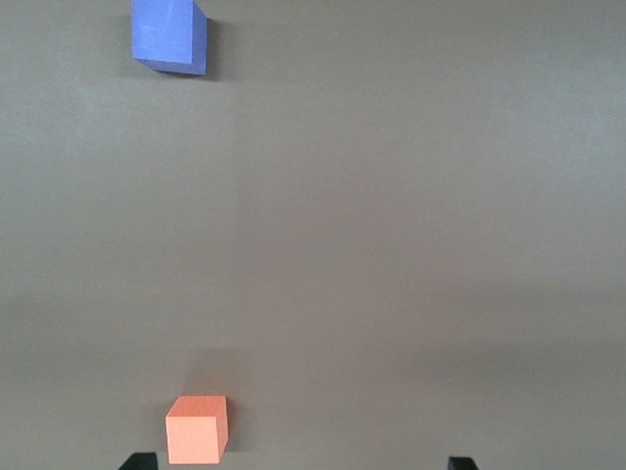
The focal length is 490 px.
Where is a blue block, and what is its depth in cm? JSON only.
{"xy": [168, 24], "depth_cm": 48.1}
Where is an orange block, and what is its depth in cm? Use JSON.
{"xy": [197, 418], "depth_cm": 58.3}
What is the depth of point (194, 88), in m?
0.55
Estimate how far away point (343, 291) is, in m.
0.61
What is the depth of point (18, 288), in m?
0.60
